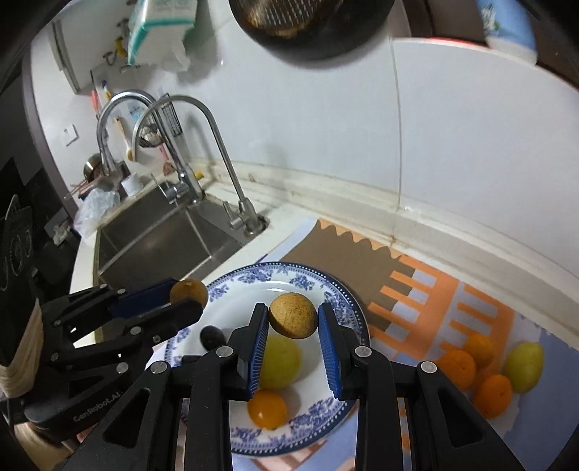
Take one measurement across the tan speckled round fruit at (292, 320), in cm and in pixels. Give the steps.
Actual size ≈ 2.5 cm
Edges: (292, 292), (292, 338)
Size in the image = 338 - 292 = 46 px
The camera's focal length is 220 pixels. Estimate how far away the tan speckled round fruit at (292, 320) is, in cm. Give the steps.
Distance = focal length * actual size / size in the image = 220 * 2.5 / 46 = 12.0 cm
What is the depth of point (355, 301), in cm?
21.1
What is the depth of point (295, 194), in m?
0.374
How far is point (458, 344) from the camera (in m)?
0.157
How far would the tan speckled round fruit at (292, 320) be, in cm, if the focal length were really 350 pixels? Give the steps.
Distance = focal length * actual size / size in the image = 350 * 2.5 / 46 = 19.0 cm
